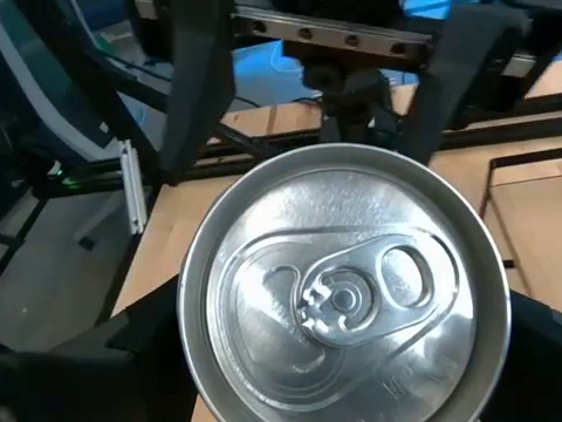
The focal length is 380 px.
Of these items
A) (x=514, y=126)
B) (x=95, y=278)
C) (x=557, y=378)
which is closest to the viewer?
(x=557, y=378)

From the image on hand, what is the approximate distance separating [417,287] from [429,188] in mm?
17

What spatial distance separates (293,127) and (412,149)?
24.04 inches

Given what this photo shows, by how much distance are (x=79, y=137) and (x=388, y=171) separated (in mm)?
1488

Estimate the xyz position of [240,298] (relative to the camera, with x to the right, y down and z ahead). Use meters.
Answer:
(-0.007, 0.014, 0.063)

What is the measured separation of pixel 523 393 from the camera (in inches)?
2.62

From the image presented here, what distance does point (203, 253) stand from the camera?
0.206ft

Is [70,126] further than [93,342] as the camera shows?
Yes

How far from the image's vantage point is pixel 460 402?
0.196 ft

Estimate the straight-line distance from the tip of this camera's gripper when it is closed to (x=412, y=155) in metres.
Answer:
0.048

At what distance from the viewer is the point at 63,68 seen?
53.6cm

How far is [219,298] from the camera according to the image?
0.208 feet

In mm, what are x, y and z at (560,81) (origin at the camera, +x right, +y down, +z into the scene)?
(457, -212, 595)

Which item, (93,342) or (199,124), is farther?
(199,124)

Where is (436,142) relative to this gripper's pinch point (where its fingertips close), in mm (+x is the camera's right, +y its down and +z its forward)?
(36, -41, 15)

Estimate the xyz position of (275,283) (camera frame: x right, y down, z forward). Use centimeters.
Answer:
(-0.1, 1.2, 6.2)

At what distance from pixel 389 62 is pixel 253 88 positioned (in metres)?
2.370

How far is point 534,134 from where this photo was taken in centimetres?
54.3

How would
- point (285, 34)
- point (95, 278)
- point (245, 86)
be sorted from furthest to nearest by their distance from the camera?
point (245, 86)
point (95, 278)
point (285, 34)

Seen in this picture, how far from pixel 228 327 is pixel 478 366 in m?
0.043

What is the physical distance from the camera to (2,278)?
78.12 inches

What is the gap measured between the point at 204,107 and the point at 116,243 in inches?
76.27

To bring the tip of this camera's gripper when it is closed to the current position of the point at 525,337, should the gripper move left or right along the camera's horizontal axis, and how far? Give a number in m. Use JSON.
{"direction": "right", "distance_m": 0.028}

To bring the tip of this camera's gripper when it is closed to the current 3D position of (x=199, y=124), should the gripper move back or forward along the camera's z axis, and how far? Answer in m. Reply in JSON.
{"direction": "forward", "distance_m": 0.025}

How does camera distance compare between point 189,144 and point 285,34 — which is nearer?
point 189,144

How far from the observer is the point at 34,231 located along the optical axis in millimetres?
2164

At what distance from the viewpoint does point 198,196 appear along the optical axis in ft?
2.191
